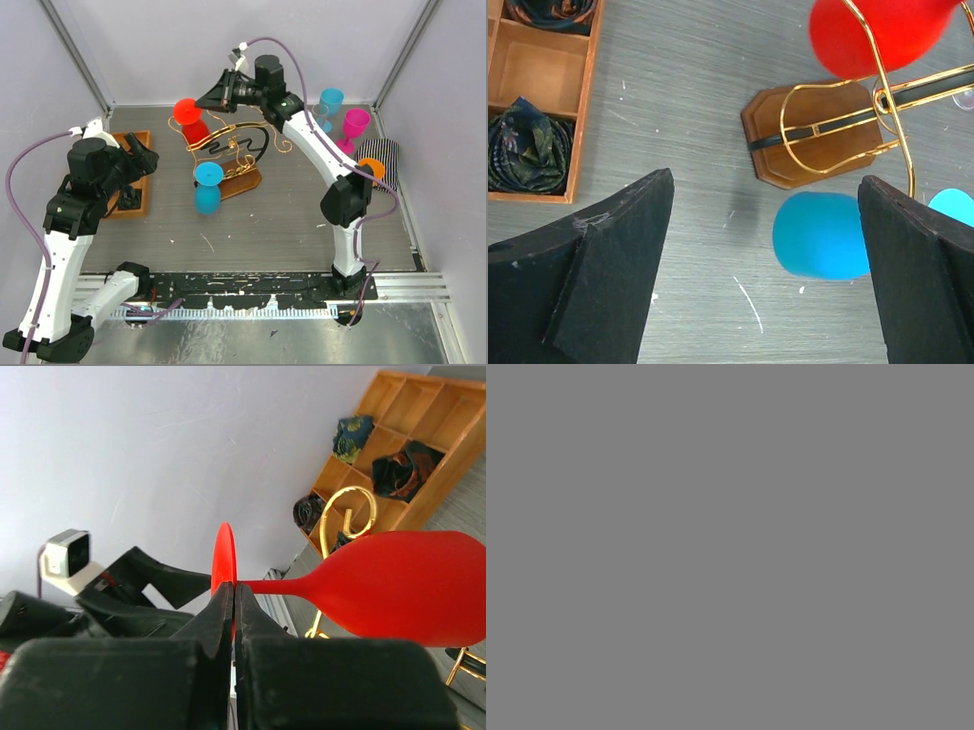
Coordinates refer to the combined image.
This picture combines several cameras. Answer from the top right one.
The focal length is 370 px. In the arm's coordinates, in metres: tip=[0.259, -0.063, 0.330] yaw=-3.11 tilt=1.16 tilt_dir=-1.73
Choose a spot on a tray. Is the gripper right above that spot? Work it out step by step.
Tray: pixel (587, 87)
Going straight down, the gripper lands at: (658, 210)
Offset right in the picture ≈ -0.087 m
Offset up in the picture ≈ 0.119 m
Picture right, in the arm's axes = (cos(yaw), sin(yaw)) = (cos(-3.11), sin(-3.11)) = (-1.000, -0.032)
Picture up, in the arm's axes = (-sin(yaw), cos(yaw)) = (0.032, -1.000)
Move = offset right · picture right + offset up · picture up = -0.087 · (-1.000, -0.032) + 0.119 · (0.032, -1.000) = (0.091, -0.116) m
New position = tip + move = (0.259, -0.063) + (0.091, -0.116) = (0.350, -0.179) m
Distance to move = √(0.091² + (-0.116)²) = 0.147 m
Lined up (within 0.02 m)? 0.147 ≥ 0.02, so no
